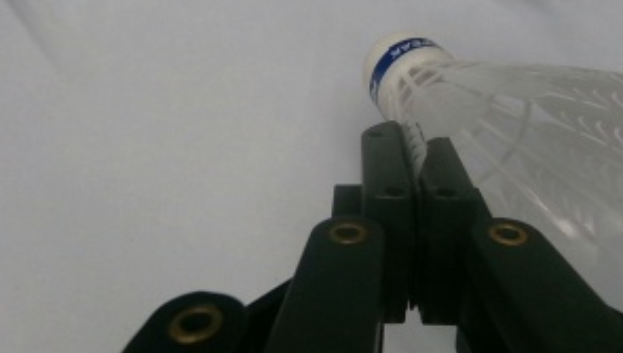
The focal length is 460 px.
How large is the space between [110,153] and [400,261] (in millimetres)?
149

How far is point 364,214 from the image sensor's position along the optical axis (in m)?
0.080

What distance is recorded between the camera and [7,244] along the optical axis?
0.633 feet

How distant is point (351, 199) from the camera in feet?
0.294

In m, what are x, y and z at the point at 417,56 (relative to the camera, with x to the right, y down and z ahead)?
(0.029, -0.033, 0.121)

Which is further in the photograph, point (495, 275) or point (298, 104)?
point (298, 104)

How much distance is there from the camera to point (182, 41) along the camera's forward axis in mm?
202

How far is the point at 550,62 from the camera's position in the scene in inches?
5.91

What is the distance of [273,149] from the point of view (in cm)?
17.1

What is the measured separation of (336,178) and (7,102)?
161 millimetres

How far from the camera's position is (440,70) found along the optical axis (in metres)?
0.118

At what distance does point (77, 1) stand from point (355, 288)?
0.230m

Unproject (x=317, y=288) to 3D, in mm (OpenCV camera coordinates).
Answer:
(1, 15, 62)

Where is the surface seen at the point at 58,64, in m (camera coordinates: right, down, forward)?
(-0.114, -0.051, 0.220)

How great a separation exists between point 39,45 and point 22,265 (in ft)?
0.345

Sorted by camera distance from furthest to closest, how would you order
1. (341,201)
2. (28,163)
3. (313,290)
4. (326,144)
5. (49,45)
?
1. (49,45)
2. (28,163)
3. (326,144)
4. (341,201)
5. (313,290)

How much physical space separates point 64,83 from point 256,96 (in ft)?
0.309

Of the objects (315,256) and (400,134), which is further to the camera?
(400,134)

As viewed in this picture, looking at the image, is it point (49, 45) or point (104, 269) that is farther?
point (49, 45)

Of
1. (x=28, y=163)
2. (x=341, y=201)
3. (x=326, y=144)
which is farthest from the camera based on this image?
(x=28, y=163)

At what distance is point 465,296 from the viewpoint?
7.6 cm

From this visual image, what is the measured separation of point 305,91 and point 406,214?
0.105 m

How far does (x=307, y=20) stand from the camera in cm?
18.6
